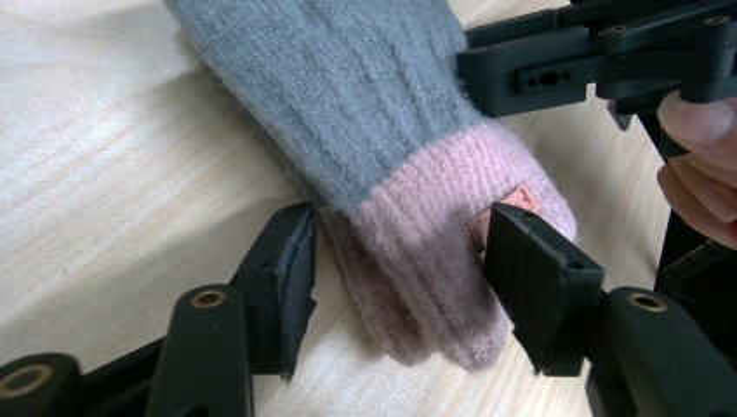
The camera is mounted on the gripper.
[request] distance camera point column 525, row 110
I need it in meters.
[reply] Roughly 0.130 m.
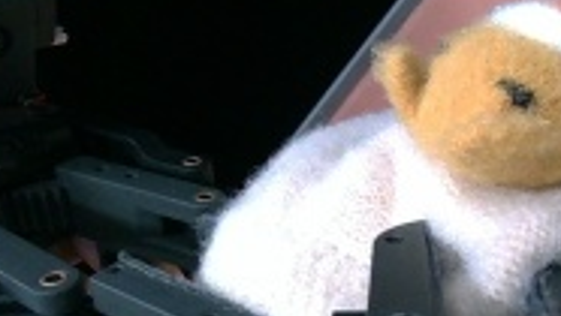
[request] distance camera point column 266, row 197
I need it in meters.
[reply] Roughly 0.134 m.
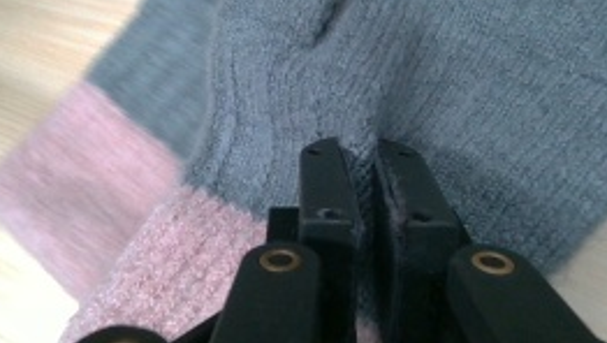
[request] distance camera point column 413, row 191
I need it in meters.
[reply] Roughly 0.075 m.
